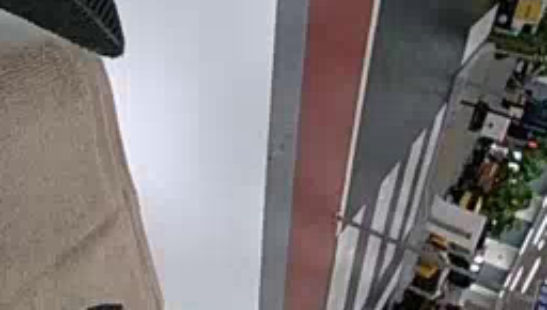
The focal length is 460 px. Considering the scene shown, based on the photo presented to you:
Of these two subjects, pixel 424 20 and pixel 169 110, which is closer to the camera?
pixel 169 110

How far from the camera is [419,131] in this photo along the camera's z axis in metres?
5.401

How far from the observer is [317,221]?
3.412m

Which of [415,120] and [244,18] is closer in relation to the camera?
[244,18]

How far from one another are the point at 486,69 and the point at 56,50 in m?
8.682

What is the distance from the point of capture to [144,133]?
383mm

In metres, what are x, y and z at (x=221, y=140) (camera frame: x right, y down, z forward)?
(-0.052, -0.014, 0.476)

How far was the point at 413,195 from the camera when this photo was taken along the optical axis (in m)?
6.241

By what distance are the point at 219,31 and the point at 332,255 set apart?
377.4cm

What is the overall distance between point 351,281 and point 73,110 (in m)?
4.872

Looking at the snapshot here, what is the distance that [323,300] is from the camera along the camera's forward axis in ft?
13.839

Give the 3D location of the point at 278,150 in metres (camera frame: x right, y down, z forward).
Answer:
(0.033, -0.020, 2.493)

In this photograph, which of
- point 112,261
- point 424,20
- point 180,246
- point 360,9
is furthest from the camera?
point 424,20

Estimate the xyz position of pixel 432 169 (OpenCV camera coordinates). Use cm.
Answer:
(241.8, 22.9, 685.5)

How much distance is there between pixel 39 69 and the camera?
267 millimetres

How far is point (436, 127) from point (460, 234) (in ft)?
7.274

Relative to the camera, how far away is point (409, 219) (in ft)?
21.300

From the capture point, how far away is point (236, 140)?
0.498m

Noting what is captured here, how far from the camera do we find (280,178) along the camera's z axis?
2.650 metres

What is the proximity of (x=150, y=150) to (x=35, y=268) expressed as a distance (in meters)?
0.130

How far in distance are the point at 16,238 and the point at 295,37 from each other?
81.95 inches

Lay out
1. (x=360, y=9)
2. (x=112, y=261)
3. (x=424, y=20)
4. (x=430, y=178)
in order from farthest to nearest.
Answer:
(x=430, y=178)
(x=424, y=20)
(x=360, y=9)
(x=112, y=261)

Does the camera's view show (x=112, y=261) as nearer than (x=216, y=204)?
Yes
